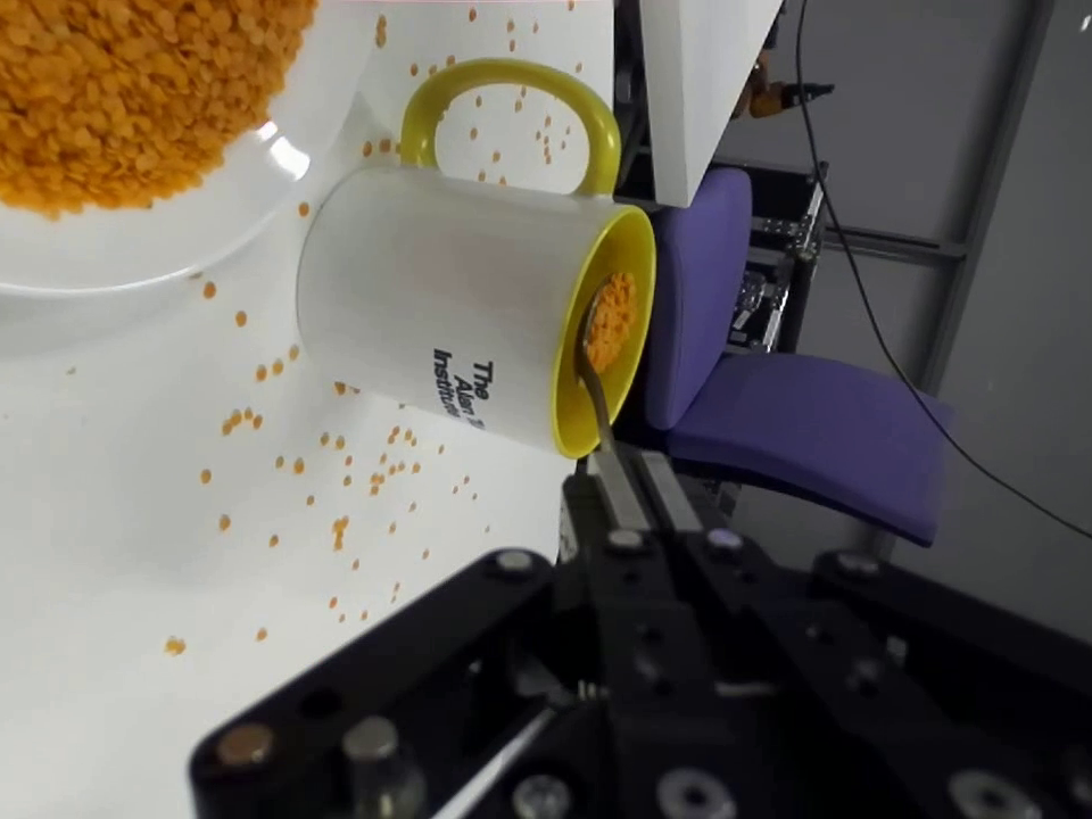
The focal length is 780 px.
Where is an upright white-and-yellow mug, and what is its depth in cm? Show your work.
Location: (440, 290)
Edges: (435, 412), (550, 68)
Span in pixels = sqrt((550 - 435)**2 + (412 - 68)**2) = 363 px
Physical span ~ 11.1 cm
Distance from the camera = focal length * physical span / span in pixels = 780 * 11.1 / 363 = 23.9 cm
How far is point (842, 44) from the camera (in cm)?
270.6
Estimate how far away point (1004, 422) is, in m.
2.489
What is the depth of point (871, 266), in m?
2.670
